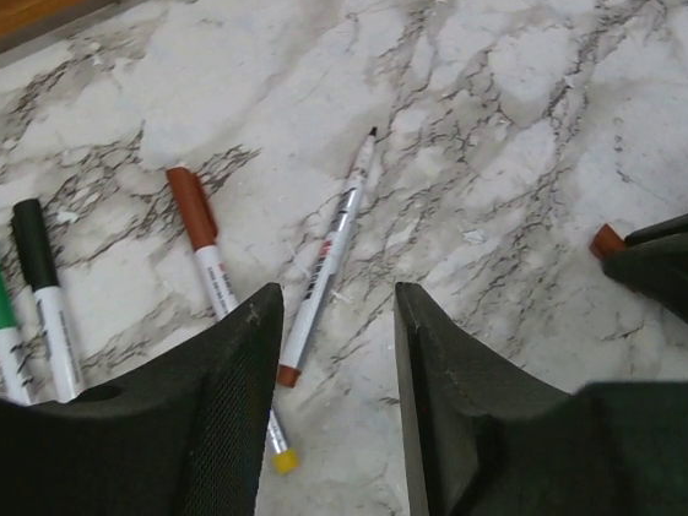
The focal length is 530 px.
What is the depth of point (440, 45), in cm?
30.8
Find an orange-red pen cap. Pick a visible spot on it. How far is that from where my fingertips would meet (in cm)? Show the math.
Where the fingertips would meet: pixel (338, 294), depth ~ 14.9 cm
Orange-red pen cap: pixel (188, 191), depth ~ 24.1 cm
Forward = object depth - fingertip depth = 24.1 - 14.9 = 9.2 cm
Right of the fingertips ~ -7.3 cm
Down from the fingertips ~ -3.5 cm
Distance = sqrt(forward**2 + right**2 + down**2) = sqrt(9.2**2 + (-7.3)**2 + (-3.5)**2) = 12.3 cm
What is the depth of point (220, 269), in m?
0.23
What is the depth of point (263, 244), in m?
0.25
